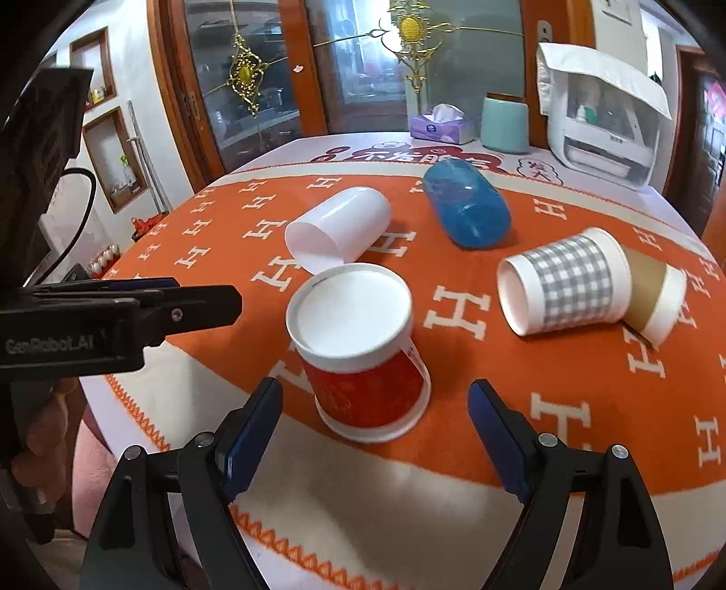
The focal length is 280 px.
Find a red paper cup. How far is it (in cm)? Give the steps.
Location: (349, 320)
Endpoints: (304, 367), (412, 342)
Apparent span = √((412 - 304)² + (367 - 342)²) = 111 px
True span ≈ 4.6 cm
Distance = focal length × true span / apparent span = 280 × 4.6 / 111 = 11.6 cm
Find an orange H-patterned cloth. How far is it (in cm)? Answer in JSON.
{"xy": [417, 511], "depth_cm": 11.9}
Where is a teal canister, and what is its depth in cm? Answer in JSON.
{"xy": [505, 115], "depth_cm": 43.7}
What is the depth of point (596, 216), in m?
0.30
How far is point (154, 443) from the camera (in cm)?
14.9
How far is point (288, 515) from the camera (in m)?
0.12
